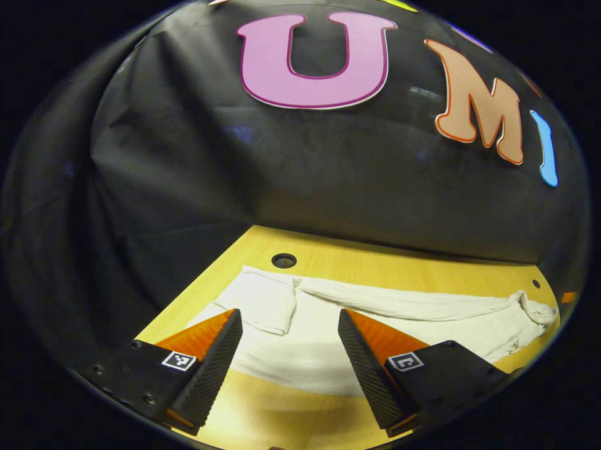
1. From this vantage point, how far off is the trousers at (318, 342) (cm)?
That's 23.5 cm.
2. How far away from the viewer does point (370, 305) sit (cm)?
Point (370, 305) sits about 27.8 cm away.
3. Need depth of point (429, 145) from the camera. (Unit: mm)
Estimated at 278 mm.
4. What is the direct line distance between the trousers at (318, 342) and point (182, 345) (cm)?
It comes to 21.3 cm.
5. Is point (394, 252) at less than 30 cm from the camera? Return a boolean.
False
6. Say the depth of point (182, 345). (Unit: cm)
I'd say 7.6 cm.
